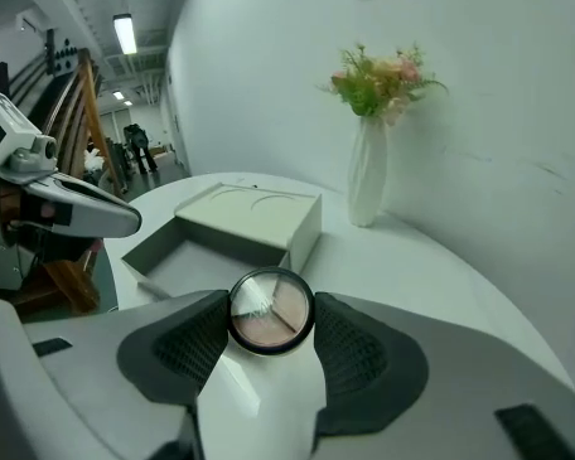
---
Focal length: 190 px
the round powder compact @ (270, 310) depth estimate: 101 mm
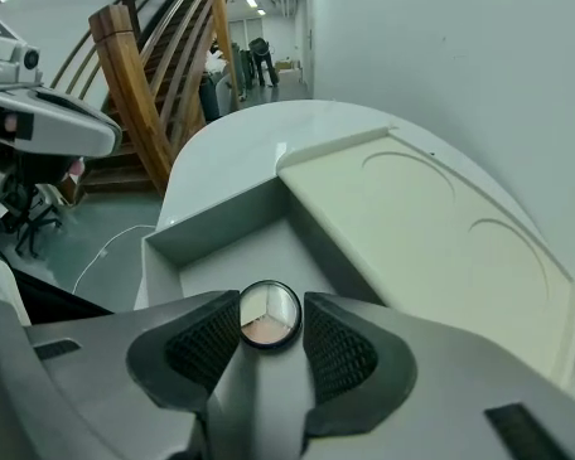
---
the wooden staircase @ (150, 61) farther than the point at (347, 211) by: 703 mm
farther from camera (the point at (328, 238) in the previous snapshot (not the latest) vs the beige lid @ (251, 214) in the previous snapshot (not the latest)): The point at (328, 238) in the previous snapshot (not the latest)
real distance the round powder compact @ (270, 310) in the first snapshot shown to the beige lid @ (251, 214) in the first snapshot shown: 226 mm
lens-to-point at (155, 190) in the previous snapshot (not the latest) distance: 626 mm
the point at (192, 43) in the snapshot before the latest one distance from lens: 985 mm
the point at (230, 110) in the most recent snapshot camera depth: 2153 mm
